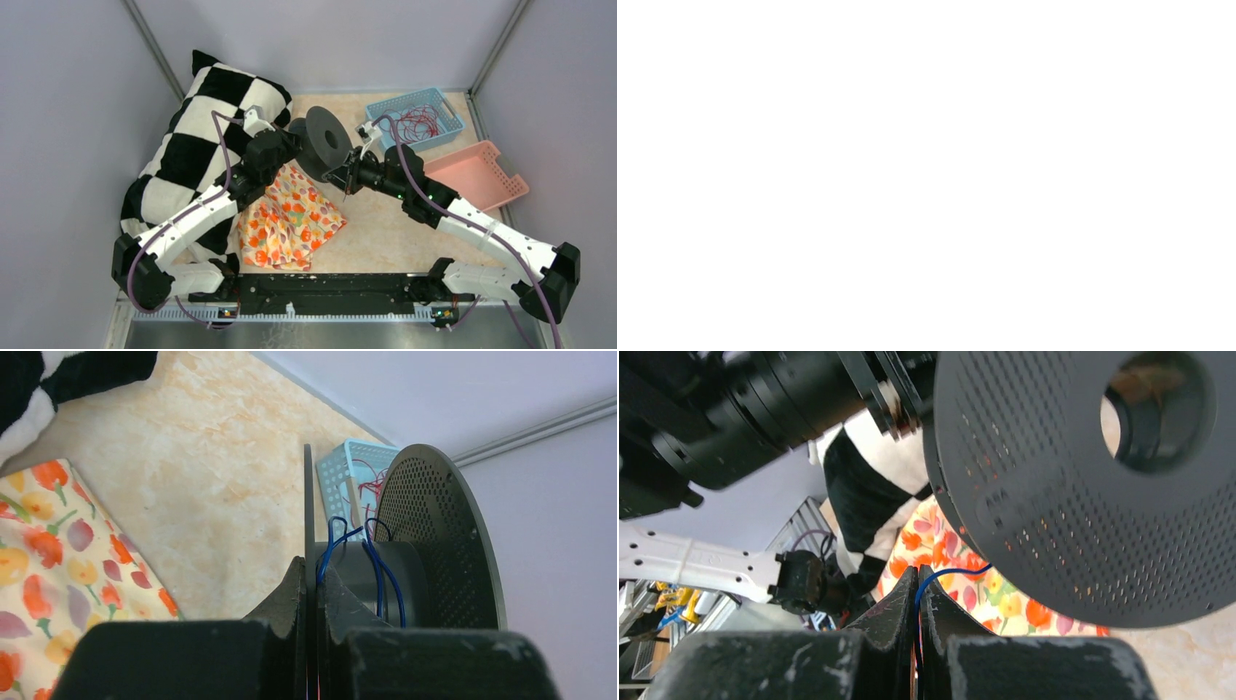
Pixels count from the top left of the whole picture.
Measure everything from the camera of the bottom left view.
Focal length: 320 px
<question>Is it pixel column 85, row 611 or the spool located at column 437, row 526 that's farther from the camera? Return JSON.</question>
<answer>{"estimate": "pixel column 85, row 611"}</answer>
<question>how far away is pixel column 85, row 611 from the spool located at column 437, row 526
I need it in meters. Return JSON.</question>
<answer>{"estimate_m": 0.316}</answer>
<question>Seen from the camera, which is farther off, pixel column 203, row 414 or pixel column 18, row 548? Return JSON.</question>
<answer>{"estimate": "pixel column 203, row 414"}</answer>
